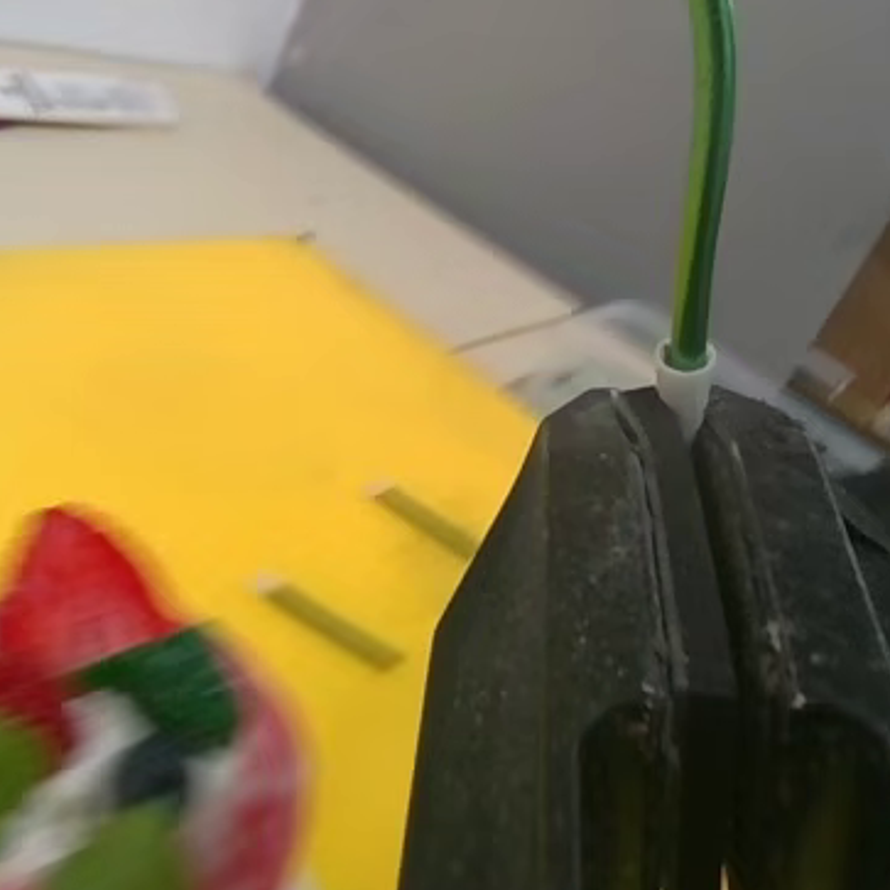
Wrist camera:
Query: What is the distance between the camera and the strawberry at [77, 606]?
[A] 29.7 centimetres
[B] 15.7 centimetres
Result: [B] 15.7 centimetres
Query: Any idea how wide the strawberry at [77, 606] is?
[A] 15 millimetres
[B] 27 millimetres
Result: [B] 27 millimetres
